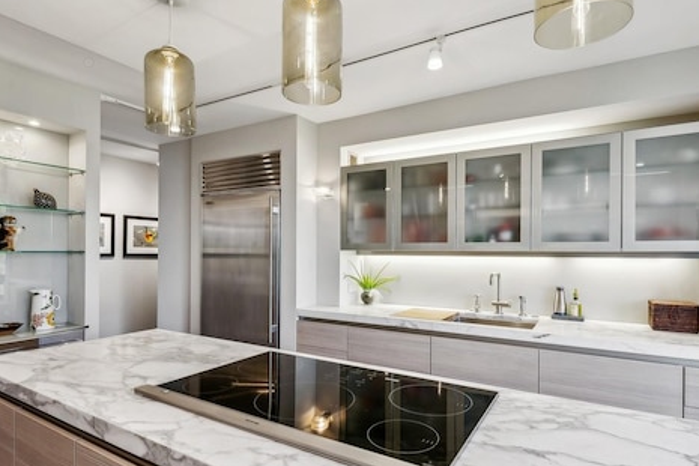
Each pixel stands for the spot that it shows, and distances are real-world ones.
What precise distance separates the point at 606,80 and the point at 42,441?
318 cm

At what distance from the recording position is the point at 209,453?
922 mm

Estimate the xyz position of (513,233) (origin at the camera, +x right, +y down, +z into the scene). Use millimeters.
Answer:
(1114, 8, 2798)

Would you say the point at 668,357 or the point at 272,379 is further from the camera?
the point at 668,357

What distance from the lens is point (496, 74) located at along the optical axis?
2.66 metres

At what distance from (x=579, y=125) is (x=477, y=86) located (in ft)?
2.47

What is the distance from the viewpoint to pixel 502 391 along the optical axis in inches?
51.4

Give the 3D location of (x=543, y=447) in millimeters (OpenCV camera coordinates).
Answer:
(441, 487, 922)

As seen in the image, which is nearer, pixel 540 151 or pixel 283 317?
pixel 540 151

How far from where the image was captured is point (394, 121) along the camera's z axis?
10.9 ft

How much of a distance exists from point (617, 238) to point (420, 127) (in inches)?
60.6

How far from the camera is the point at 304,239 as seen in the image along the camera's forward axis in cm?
348

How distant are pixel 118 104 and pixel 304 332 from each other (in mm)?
2279

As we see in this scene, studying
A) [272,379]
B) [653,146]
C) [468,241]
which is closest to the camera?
[272,379]

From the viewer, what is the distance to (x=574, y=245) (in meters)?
2.57

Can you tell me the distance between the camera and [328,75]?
1297 mm

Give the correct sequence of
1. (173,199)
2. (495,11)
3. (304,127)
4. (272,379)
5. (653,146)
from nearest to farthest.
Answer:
(272,379), (495,11), (653,146), (304,127), (173,199)

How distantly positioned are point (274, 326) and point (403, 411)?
2.42 meters

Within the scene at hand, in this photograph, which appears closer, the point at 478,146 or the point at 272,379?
the point at 272,379

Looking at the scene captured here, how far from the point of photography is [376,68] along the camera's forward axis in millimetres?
2592

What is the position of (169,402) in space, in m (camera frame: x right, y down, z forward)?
(-0.52, 0.49, 1.20)

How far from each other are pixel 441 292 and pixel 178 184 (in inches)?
110

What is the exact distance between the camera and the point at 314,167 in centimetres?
366
